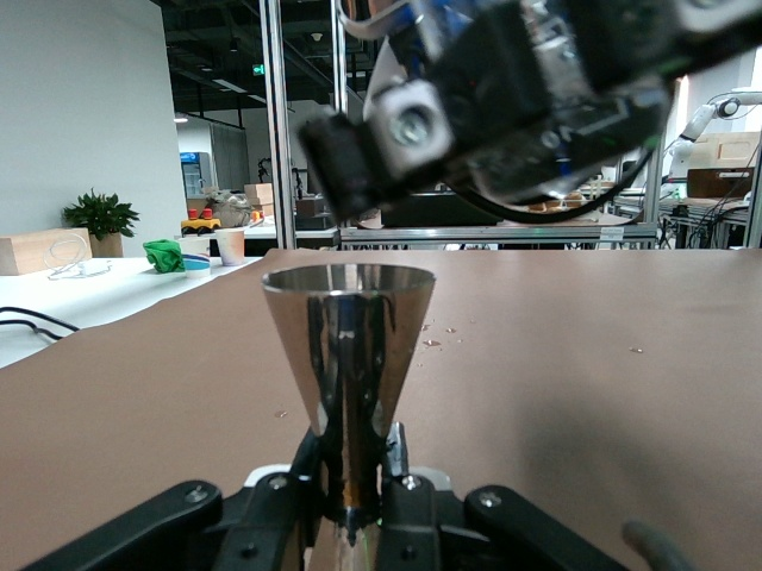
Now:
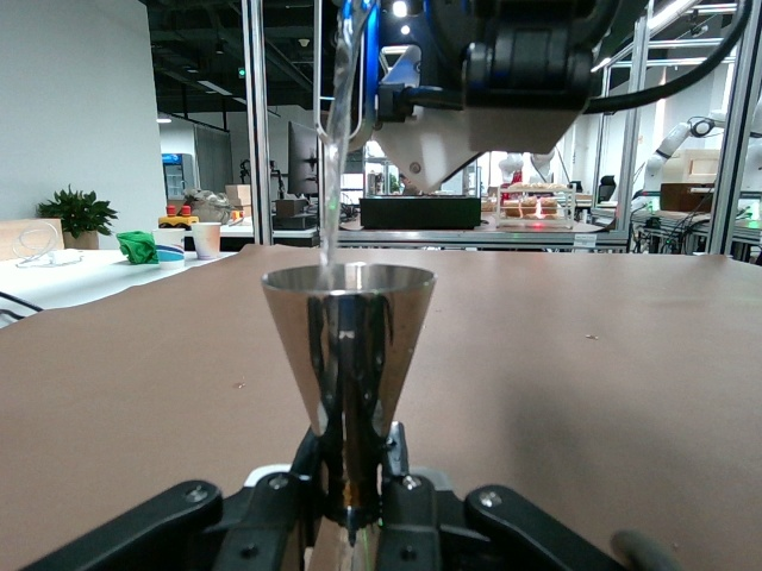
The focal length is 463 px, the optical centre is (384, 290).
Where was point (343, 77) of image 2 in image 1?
moved
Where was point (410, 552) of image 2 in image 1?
on the gripper
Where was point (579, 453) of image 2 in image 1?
[644, 493]
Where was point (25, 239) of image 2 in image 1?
[55, 250]
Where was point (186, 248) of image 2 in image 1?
[211, 254]
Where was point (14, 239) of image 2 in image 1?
[45, 250]
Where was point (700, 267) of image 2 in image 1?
[740, 264]
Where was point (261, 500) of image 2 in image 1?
on the gripper
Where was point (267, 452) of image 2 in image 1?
hidden
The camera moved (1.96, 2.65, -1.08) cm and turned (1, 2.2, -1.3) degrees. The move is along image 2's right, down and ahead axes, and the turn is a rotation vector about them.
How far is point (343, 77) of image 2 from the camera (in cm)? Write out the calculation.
In image 1: it moved, so can't triangulate
Depth by eye: about 17.3 cm
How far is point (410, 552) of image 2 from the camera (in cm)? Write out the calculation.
In image 1: it moves with the camera, so can't triangulate
Depth by eye: about 8.6 cm
